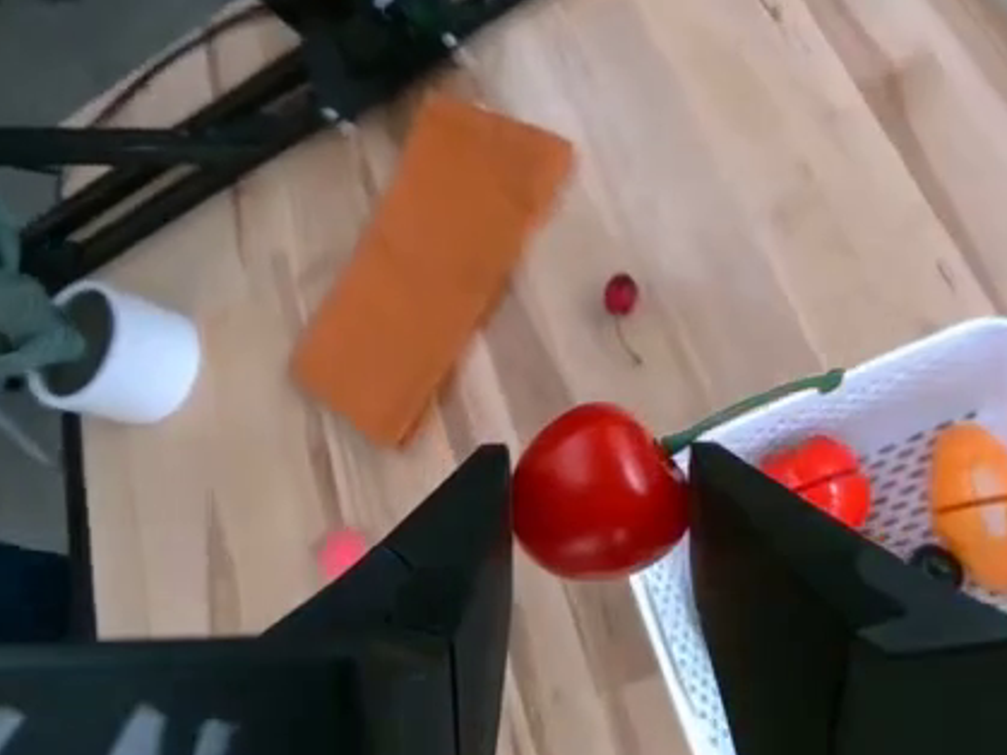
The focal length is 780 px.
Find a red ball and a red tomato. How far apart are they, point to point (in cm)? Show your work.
Red ball: at (618, 287), depth ~ 46.0 cm
Red tomato: at (602, 501), depth ~ 9.7 cm
Offset across the image ~ 6.8 cm
Depth offset = 46.0 - 9.7 = 36.3 cm
Total distance = sqrt(offset across the image**2 + depth offset**2) = sqrt(6.8**2 + 36.3**2) = 36.9 cm
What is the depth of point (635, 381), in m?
0.456
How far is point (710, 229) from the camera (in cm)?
46.3
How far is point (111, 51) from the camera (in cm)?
225.6
